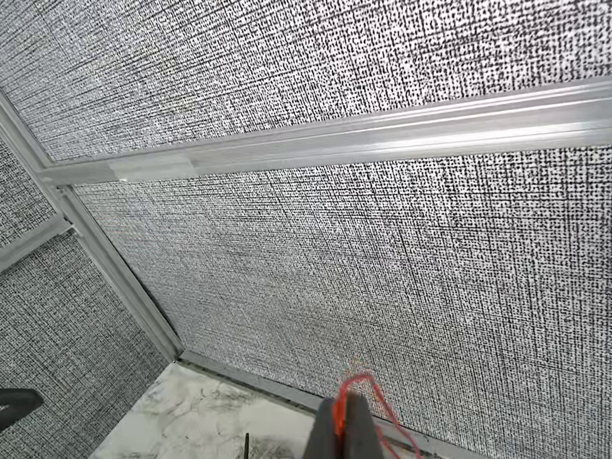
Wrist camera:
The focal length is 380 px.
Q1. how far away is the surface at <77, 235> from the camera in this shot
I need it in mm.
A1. 844 mm

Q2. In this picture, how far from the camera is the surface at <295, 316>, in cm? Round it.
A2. 62 cm

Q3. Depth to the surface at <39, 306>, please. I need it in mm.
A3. 816 mm

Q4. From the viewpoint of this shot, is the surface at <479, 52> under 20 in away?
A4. yes

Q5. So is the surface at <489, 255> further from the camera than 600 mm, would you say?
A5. no

